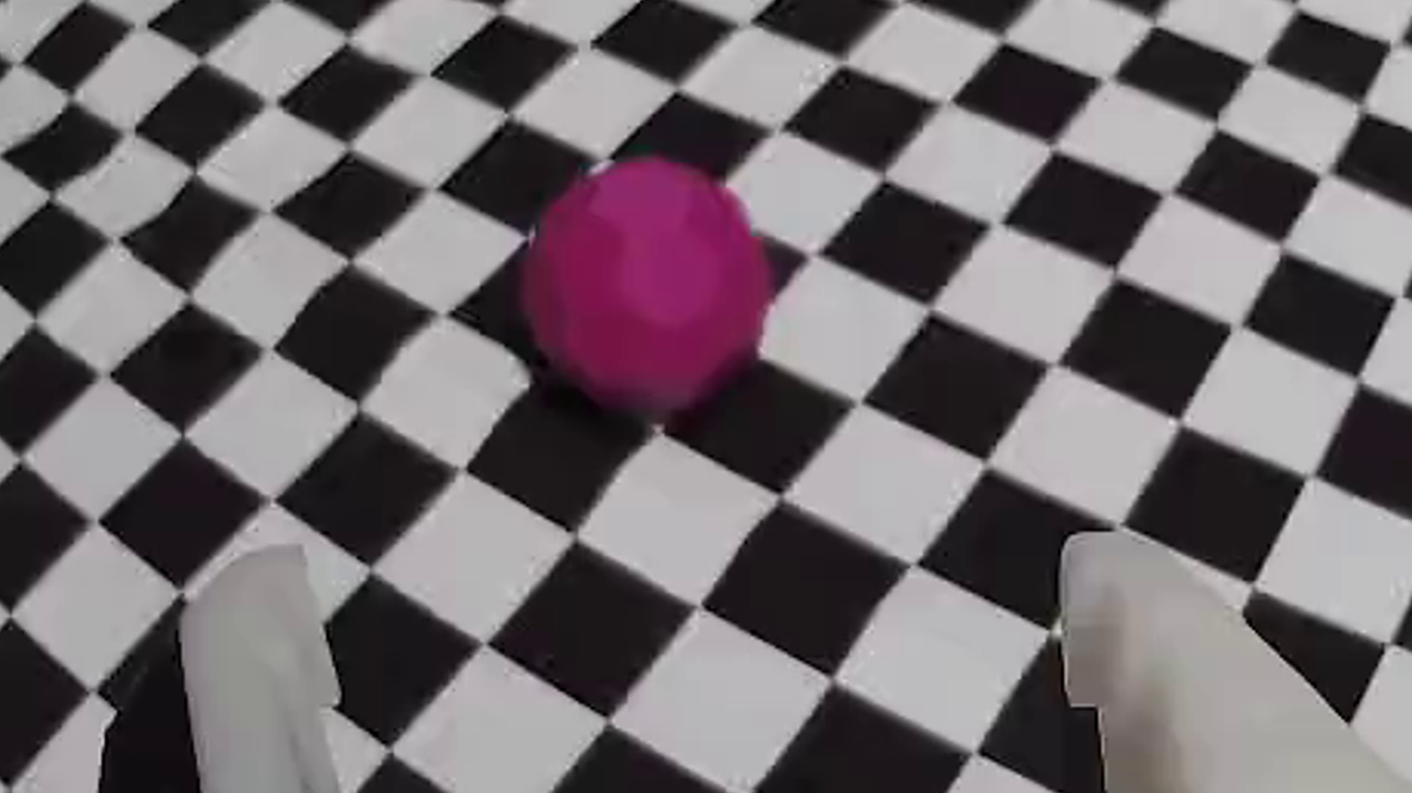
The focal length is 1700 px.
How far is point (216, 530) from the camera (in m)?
0.22
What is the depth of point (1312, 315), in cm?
25.0
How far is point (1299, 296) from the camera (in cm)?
25.3
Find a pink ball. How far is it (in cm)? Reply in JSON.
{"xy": [647, 262], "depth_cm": 21.4}
